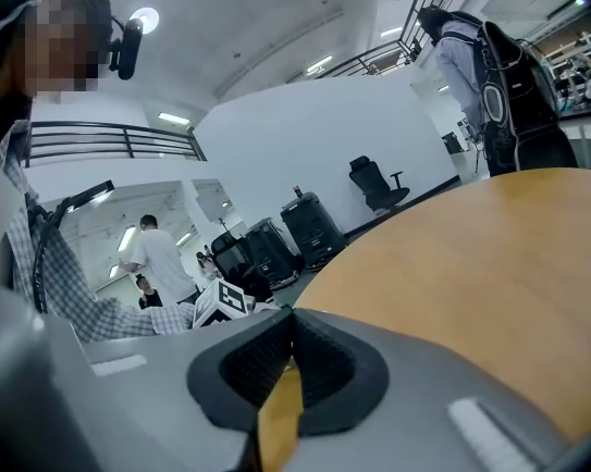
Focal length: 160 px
Between the spot at pixel (263, 334) and the spot at pixel (408, 191), the one that lies farther from the camera is the spot at pixel (408, 191).
The range from the camera to the spot at pixel (181, 154) is 2.2 meters.
Weighing the spot at pixel (337, 87) against the spot at pixel (382, 255) for camera distance, the nearer is the spot at pixel (382, 255).
Going straight from the spot at pixel (382, 255) to the spot at pixel (246, 218) covers 2.4 meters.
Measured point to point, the spot at pixel (232, 170) and the spot at pixel (408, 191) are 2.6 meters apart.
